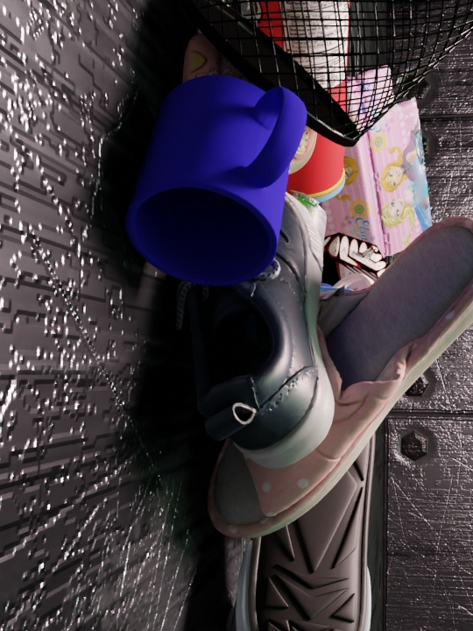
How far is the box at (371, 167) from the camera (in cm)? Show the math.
Edges: (397, 103), (396, 252)
Actual size parallel to the image plane: about 17.0 cm
Size in pixels = sqrt((397 - 396)^2 + (252 - 103)^2) = 149 px
Focal length: about 800 px
Distance = focal length * actual size / size in pixels = 800 * 17.0 / 149 = 91.3 cm
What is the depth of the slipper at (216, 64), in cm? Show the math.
Edges: (185, 50), (310, 158)
Actual size parallel to the image plane: about 11.6 cm
Size in pixels = sqrt((310 - 185)^2 + (158 - 50)^2) = 165 px
Distance = focal length * actual size / size in pixels = 800 * 11.6 / 165 = 56.2 cm
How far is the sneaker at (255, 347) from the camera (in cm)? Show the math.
Edges: (287, 193), (299, 460)
Actual size parallel to the image plane: about 17.2 cm
Size in pixels = sqrt((299 - 287)^2 + (460 - 193)^2) = 267 px
Distance = focal length * actual size / size in pixels = 800 * 17.2 / 267 = 51.5 cm
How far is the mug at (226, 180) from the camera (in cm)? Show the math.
Edges: (238, 78), (190, 281)
Actual size parallel to the image plane: about 11.3 cm
Size in pixels = sqrt((238 - 190)^2 + (281 - 78)^2) = 209 px
Distance = focal length * actual size / size in pixels = 800 * 11.3 / 209 = 43.3 cm
